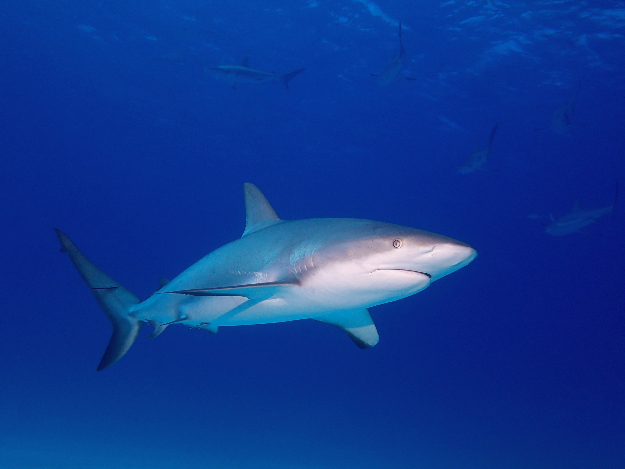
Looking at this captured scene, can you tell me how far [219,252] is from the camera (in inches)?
133

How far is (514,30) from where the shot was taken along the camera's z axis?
15938 millimetres

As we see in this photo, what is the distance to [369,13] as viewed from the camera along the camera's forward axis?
16.4m

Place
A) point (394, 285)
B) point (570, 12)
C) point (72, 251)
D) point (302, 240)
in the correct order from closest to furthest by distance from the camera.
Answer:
point (394, 285), point (302, 240), point (72, 251), point (570, 12)

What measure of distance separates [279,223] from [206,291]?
1.22 meters

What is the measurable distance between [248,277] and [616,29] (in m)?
20.3

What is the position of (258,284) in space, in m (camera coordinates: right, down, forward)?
(-0.38, 0.35, 2.44)

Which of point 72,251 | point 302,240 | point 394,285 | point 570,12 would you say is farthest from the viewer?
point 570,12

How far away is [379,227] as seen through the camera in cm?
243

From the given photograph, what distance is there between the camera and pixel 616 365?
36.1 m

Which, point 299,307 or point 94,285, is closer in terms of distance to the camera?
point 299,307

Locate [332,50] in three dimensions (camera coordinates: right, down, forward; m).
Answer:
(1.07, -10.00, 19.12)

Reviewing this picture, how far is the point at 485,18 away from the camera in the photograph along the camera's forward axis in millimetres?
15570

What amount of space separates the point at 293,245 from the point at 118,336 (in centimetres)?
251

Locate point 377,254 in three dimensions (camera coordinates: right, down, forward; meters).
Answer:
(0.41, 0.13, 2.22)

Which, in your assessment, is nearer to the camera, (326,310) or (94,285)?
(326,310)

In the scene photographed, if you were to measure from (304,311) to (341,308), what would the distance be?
338 mm

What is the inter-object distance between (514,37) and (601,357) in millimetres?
37530

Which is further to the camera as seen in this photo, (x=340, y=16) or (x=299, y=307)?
(x=340, y=16)

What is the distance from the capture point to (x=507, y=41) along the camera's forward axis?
1662 centimetres

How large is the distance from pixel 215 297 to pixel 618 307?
47240mm

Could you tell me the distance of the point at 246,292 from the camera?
2600 mm

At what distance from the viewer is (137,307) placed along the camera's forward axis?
12.5ft
